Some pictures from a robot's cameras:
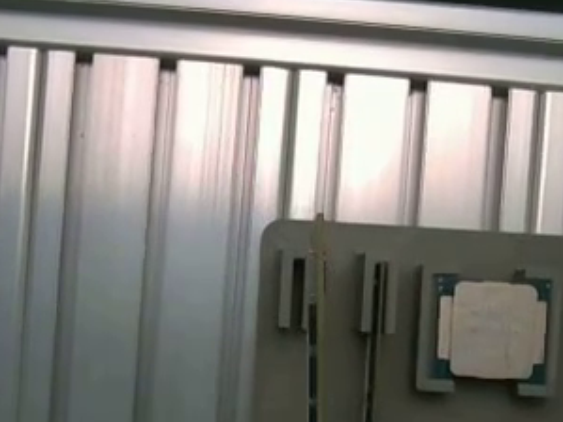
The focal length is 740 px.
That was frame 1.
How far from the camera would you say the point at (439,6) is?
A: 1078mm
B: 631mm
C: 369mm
C

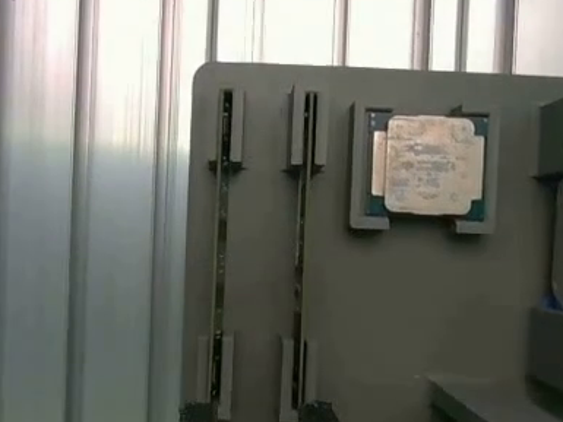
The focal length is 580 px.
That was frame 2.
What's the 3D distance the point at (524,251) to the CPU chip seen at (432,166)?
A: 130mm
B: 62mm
B

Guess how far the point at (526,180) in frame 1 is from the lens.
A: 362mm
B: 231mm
A

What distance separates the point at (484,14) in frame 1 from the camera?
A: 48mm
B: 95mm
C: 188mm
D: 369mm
D

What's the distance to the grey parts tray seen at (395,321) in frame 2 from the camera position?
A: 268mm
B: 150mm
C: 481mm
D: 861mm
A

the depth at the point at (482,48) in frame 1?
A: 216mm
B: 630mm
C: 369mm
C

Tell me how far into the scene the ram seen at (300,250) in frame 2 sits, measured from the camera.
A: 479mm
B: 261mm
B

